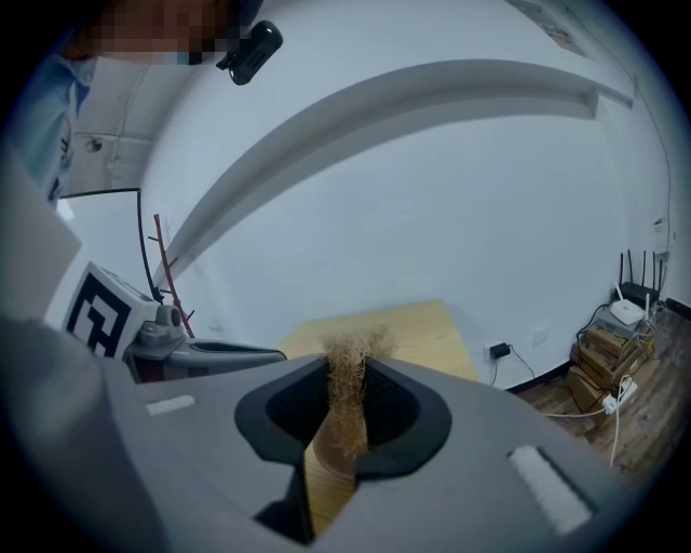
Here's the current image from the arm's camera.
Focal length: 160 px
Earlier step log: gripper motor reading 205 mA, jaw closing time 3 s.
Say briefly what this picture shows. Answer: A gripper with black jaws is at a bundle of brown bristles, in front of a light wooden surface in a white-walled room.
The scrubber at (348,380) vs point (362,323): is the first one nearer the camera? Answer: yep
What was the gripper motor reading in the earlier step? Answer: The gripper motor reading was 205 mA.
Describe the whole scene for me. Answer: A wide fisheye view looks out over a grey gripper with black jaws, with a bundle of brown, bristly fibres between them. Beyond it are a light wooden surface and a plain white wall, with a person partly visible at the upper left. On the right, networking gear with antennas sits among cardboard boxes and cables on a wood-look floor.
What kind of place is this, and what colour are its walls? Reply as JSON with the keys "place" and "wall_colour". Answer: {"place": "indoor room", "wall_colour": "white"}
